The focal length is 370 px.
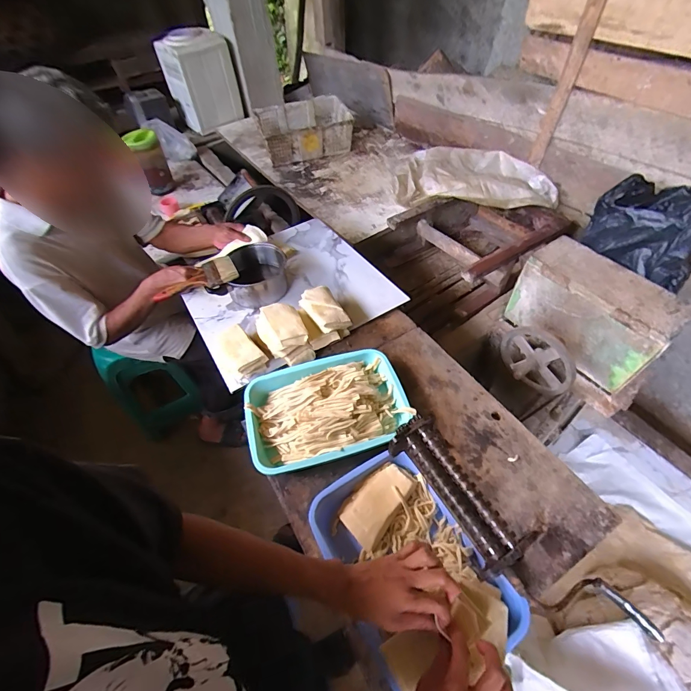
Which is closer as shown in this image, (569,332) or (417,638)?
(417,638)

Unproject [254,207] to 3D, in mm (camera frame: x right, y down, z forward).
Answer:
(-288, -437, 1184)

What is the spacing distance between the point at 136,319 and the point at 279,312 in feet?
1.527

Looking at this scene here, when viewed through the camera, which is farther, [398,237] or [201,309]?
[398,237]

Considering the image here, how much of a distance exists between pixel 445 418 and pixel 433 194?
1112mm

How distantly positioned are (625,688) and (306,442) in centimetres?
105.7

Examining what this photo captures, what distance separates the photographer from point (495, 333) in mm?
1139

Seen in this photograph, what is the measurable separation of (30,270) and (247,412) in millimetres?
636

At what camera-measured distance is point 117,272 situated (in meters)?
1.009

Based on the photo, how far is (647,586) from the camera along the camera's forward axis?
3.650ft

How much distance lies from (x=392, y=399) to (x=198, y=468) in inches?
46.57

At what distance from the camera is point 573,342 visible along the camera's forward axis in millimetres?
985

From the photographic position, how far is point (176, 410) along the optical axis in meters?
1.571

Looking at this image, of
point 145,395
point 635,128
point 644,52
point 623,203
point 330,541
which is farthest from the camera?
point 145,395

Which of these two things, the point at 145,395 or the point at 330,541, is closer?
the point at 330,541

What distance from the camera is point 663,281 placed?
2.821 ft

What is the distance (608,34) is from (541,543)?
1549 mm

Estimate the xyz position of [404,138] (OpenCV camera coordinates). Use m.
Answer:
(0.320, -1.130, 2.030)

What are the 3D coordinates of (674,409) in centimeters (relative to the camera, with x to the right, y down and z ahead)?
(141.1, 27.5, 159.8)

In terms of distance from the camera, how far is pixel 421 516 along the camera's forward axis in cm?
62.1

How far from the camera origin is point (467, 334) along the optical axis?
1.168 meters

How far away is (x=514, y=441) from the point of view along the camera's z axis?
28.01 inches

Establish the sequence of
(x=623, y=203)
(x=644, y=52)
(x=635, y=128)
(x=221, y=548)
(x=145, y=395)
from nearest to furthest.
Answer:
(x=221, y=548) → (x=623, y=203) → (x=644, y=52) → (x=635, y=128) → (x=145, y=395)
